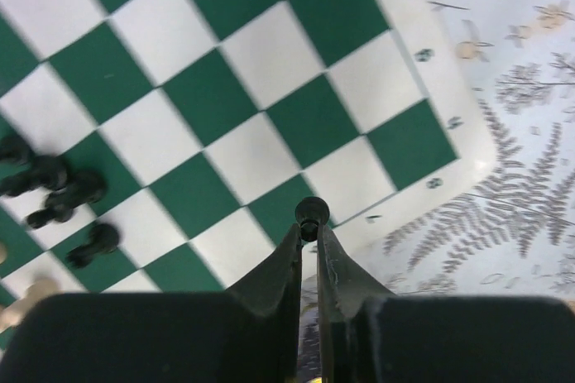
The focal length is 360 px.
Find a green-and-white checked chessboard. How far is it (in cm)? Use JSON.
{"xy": [237, 98], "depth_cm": 17.8}
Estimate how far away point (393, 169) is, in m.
0.191
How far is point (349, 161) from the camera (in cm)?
18.9
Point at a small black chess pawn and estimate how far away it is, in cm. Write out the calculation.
Position in the image: (103, 236)
Edge pixels: (74, 267), (114, 227)
Apparent span = √((114 - 74)² + (267 - 227)²) = 57 px
Real span ≈ 2.8 cm
Depth = focal length · real span / apparent span = 360 · 2.8 / 57 = 17.7 cm
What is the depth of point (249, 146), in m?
0.185
